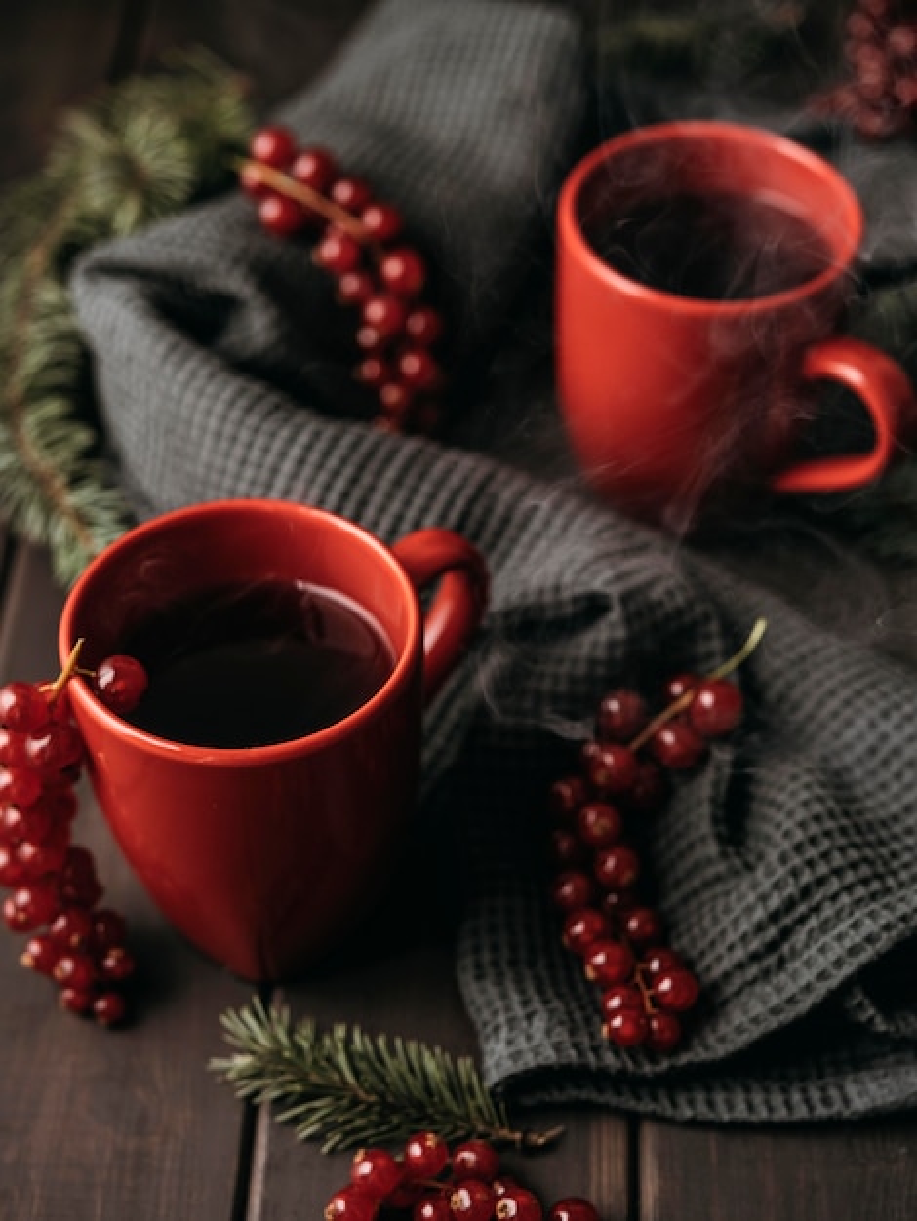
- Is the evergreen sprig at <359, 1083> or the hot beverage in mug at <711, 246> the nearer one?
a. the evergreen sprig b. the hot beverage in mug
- a
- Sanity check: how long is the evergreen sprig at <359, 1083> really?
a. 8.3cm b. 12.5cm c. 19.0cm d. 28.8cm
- a
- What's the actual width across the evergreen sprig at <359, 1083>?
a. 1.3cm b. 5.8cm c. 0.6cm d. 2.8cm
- d
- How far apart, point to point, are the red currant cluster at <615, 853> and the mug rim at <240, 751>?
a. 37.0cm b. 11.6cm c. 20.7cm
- b
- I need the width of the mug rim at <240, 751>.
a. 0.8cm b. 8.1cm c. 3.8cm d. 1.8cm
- b
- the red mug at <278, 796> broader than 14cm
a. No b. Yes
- a
